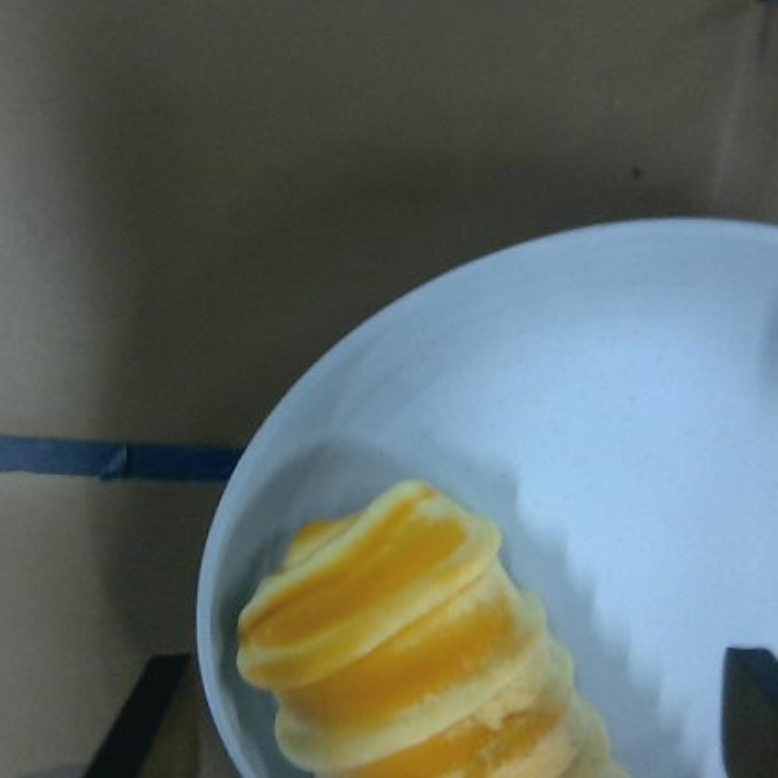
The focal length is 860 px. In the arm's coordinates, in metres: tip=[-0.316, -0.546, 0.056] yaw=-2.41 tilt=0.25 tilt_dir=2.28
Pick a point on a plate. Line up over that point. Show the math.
Plate: pixel (708, 419)
Where the gripper would land: (445, 605)
Gap right in the picture ≈ 0.065 m
Gap up in the picture ≈ 0.025 m
Picture right, in the arm's axes = (cos(yaw), sin(yaw)) = (cos(-2.41), sin(-2.41)) = (-0.744, -0.668)
Picture up, in the arm's axes = (-sin(yaw), cos(yaw)) = (0.668, -0.744)
Move = gap right · picture right + gap up · picture up = 0.065 · (-0.744, -0.668) + 0.025 · (0.668, -0.744) = (-0.032, -0.062) m
Target = tip + move = (-0.316, -0.546) + (-0.032, -0.062) = (-0.348, -0.608) m
Distance to move = √((-0.032)² + (-0.062)²) = 0.070 m
Lined up before the move (within 0.02 m)? 0.070 ≥ 0.02, so no
